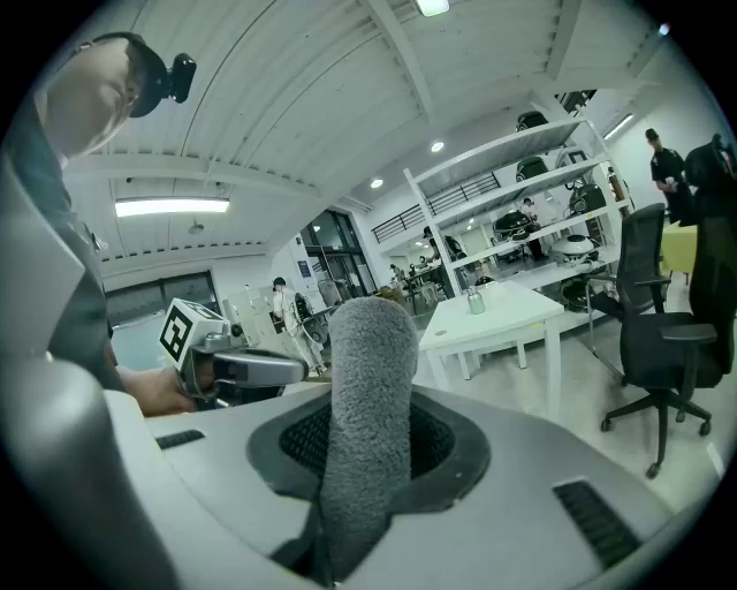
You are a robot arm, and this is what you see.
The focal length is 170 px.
more distant of pixel column 296, row 370 / pixel column 240, row 287: pixel column 240, row 287
camera-to-pixel column 426, row 197 distance: 1.9 m
pixel column 329, row 201 z-depth: 2.6 m
pixel column 422, row 165 observed depth: 5.0 m
pixel column 411, row 143 distance from lens: 1.8 m
